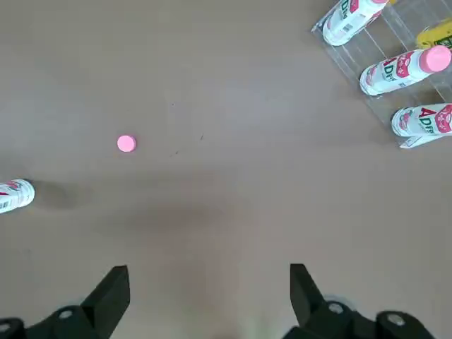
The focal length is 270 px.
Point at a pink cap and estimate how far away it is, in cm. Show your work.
Position in the image: (126, 145)
Opposite edges: (116, 143), (136, 143)
Size in the image = 136 - 116 = 20 px
Physical size ~ 4.6 cm
Depth = focal length * physical size / size in the image = 270 * 4.6 / 20 = 62.1 cm
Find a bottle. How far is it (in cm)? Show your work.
Position in the image: (14, 195)
Opposite edges: (10, 180), (19, 207)
Size in the image = sqrt((19 - 10)**2 + (207 - 180)**2) = 28 px
Physical size ~ 6.5 cm
Depth = focal length * physical size / size in the image = 270 * 6.5 / 28 = 62.7 cm
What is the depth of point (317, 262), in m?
0.680
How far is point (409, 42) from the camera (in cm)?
58.7
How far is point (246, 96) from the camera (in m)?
0.625
